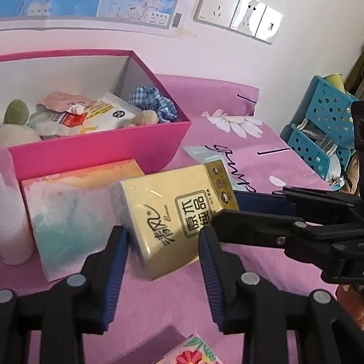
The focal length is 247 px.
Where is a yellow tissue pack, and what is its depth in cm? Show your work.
Position in the image: (168, 216)
Edge pixels: (165, 171), (187, 265)
Size in the image = sqrt((187 - 165)**2 + (265 - 171)**2) = 97 px
Actual size ~ 5.1 cm
Distance from the camera = focal length * actual size / size in the image = 247 * 5.1 / 97 = 13.0 cm
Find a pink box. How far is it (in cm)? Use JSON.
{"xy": [60, 156], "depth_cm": 21.0}
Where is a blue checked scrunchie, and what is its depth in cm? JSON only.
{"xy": [156, 101], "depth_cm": 29.0}
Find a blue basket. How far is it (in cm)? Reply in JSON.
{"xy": [324, 125], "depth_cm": 73.7}
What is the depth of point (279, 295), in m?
0.07
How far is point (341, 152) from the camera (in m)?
0.92
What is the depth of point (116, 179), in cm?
23.5
